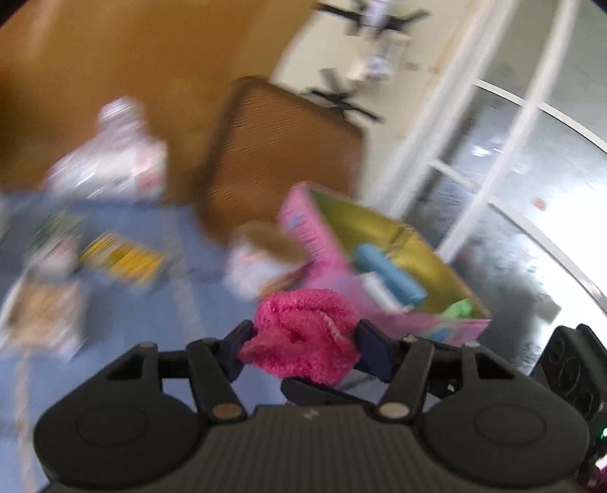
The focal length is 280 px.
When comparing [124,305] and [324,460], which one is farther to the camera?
[124,305]

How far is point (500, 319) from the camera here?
50.9cm

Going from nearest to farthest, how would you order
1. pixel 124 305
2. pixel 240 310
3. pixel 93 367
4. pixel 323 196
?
pixel 93 367 → pixel 124 305 → pixel 240 310 → pixel 323 196

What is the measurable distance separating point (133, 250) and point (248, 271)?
126mm

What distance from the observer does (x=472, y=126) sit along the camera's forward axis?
1.894 ft

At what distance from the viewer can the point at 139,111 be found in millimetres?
328

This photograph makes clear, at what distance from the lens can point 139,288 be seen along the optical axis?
0.23 m

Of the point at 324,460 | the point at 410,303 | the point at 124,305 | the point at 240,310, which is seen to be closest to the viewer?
the point at 324,460

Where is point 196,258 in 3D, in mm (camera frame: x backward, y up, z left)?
(-306, 1, 130)

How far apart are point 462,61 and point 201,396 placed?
0.85 m

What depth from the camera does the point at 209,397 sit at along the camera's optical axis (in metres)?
0.06

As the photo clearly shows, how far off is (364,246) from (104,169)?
0.41 metres

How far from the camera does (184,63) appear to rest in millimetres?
315

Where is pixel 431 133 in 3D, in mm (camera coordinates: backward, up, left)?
(-653, 337, -323)

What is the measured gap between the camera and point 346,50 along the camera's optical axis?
0.43 meters

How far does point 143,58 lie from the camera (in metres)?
0.28

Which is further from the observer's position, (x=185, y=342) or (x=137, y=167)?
(x=137, y=167)

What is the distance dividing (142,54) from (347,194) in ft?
1.65

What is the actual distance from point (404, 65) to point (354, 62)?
0.537ft

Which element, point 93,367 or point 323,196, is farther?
point 323,196

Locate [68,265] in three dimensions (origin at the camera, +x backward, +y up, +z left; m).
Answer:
(-0.187, -0.005, 0.220)

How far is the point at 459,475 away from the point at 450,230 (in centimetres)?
68.7

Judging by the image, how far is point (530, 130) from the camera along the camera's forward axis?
43.8cm
